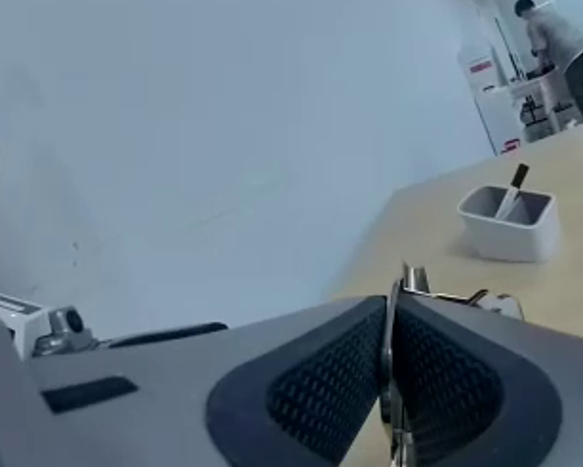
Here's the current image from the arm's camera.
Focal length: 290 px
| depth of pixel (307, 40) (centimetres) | 86.5 |
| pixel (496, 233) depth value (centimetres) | 33.1 |
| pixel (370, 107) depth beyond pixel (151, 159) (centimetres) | 44.5 |
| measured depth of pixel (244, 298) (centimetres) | 68.4 |
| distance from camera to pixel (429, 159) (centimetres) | 127.6 |
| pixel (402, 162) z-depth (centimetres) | 112.4 |
